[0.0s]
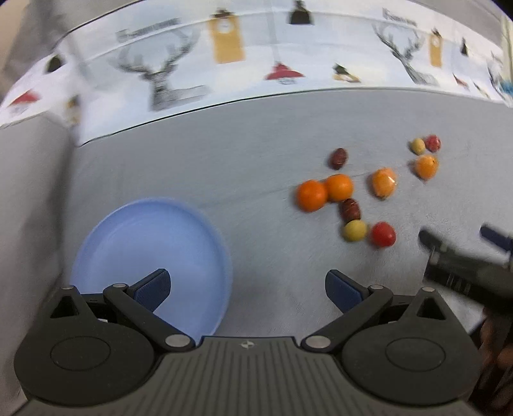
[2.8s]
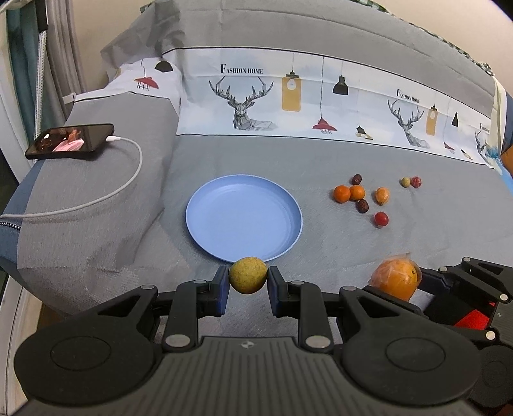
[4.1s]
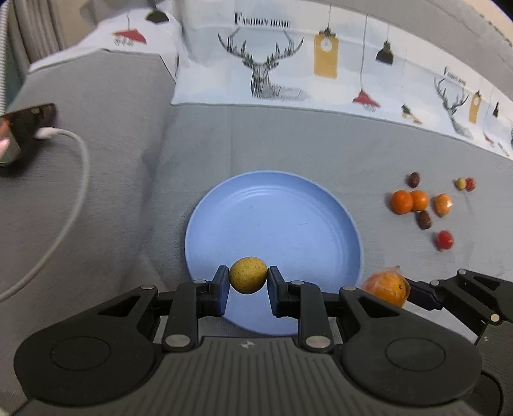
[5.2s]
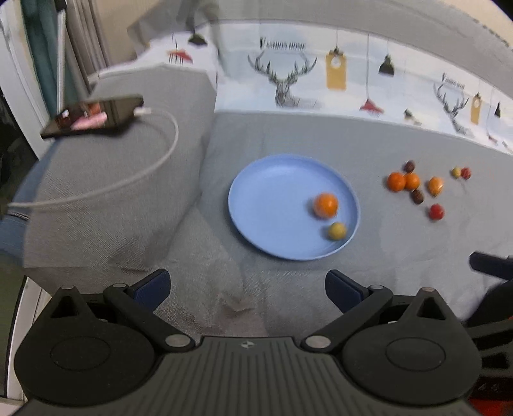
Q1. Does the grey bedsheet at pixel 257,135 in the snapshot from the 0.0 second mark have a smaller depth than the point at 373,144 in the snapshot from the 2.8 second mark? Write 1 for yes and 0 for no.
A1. 1

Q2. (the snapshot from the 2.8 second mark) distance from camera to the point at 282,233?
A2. 39.8 cm

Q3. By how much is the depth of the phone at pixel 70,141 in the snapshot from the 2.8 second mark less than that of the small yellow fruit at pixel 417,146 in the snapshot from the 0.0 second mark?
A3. 4.1 cm

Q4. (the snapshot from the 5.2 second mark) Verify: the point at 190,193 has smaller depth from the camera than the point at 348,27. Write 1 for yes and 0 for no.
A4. 1

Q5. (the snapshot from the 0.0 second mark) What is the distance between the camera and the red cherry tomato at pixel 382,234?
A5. 23.9 cm

